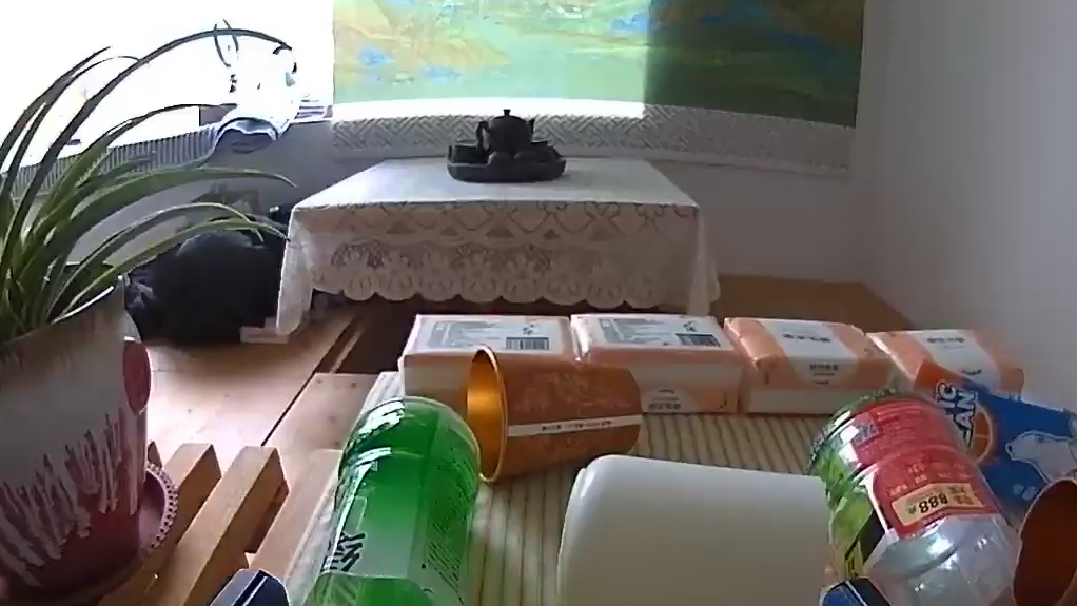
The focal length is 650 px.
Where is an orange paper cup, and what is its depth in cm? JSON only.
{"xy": [531, 410], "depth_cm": 33.5}
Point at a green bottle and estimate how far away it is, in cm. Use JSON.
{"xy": [385, 600], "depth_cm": 21.8}
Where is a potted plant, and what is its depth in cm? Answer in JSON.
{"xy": [11, 367], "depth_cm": 20.2}
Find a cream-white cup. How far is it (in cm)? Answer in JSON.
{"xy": [671, 552], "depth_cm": 22.9}
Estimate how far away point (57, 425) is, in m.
0.225
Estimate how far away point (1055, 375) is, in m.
0.997
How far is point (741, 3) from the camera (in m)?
1.500
